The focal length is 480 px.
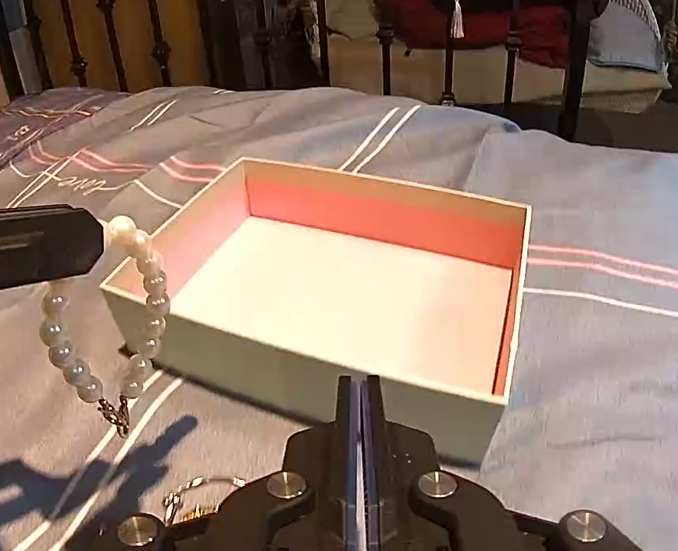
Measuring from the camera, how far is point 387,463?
8.7 cm

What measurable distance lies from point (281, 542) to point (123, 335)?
20.3 cm

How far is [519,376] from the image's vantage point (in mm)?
228

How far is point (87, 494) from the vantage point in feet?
0.592

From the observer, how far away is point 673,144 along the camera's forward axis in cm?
147.0

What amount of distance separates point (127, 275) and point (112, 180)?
215 mm

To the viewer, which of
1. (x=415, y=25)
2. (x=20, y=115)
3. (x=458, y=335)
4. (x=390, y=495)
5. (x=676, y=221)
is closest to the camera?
(x=390, y=495)

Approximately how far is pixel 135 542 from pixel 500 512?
0.195 feet

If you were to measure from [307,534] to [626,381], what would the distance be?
21.0 cm

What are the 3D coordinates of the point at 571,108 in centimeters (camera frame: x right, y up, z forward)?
(41.9, 30.2, 76.1)

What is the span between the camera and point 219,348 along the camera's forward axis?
0.208 m

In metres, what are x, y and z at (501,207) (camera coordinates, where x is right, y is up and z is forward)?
(0.096, 0.040, 0.272)

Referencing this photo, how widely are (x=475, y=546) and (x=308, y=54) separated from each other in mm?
1419

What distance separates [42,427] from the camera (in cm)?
20.6

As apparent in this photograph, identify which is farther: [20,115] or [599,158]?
[20,115]

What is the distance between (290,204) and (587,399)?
0.227 metres

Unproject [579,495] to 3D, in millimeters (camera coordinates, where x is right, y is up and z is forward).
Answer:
(100, -93, 168)

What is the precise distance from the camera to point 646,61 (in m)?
1.057

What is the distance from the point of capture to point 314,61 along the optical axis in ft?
4.218

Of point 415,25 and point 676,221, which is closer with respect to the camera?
point 676,221

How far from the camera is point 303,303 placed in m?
0.281

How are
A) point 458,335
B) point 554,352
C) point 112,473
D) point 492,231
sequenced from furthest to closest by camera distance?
point 492,231
point 458,335
point 554,352
point 112,473

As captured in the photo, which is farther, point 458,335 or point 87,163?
point 87,163
